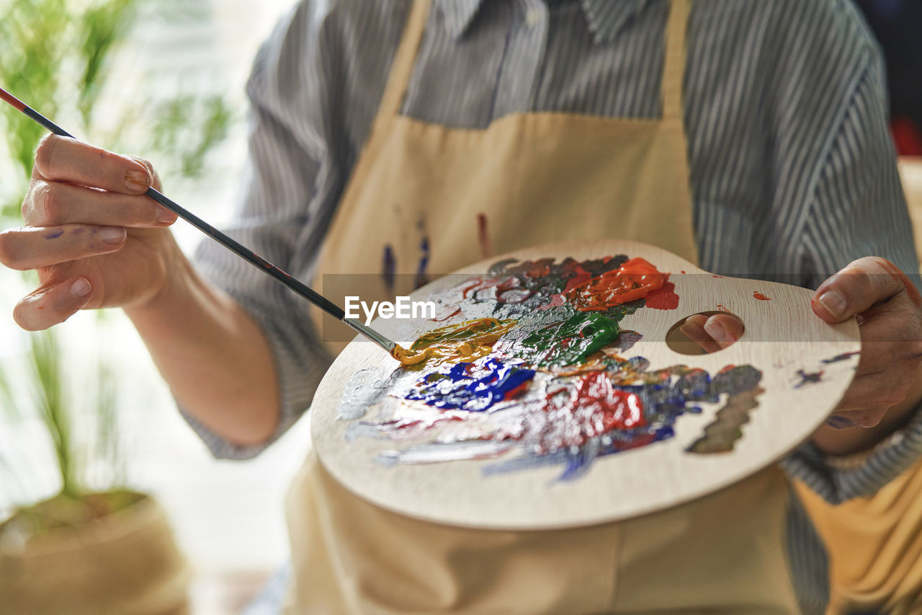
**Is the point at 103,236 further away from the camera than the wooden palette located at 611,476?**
yep

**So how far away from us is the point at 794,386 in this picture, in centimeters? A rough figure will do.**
47 cm or so.

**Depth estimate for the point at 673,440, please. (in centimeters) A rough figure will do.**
Roughly 45 cm from the viewpoint.

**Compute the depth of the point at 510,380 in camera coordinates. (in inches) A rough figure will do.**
Maybe 20 in.

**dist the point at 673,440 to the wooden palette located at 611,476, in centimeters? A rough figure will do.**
I get 4 cm.

